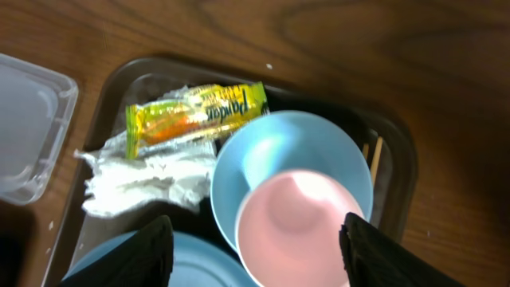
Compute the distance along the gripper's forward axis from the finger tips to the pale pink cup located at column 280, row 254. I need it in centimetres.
Approximately 5.1 centimetres
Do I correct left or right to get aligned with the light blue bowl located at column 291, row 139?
Right
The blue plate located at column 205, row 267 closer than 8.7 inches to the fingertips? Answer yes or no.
Yes
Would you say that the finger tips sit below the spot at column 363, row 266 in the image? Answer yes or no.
No
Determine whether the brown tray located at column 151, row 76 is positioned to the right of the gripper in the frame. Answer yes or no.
No
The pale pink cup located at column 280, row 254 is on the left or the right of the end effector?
Right
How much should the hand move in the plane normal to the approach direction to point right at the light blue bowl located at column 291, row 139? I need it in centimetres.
Right by 3.3 centimetres; down by 2.1 centimetres
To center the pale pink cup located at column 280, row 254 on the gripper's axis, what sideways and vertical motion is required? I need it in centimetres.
Right by 1.8 centimetres; down by 6.5 centimetres
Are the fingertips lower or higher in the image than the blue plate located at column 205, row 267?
Higher
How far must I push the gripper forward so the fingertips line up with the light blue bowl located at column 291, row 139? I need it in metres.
Approximately 0.136 metres
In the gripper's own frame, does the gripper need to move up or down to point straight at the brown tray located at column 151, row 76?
Up
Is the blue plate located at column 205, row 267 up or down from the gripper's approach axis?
Down
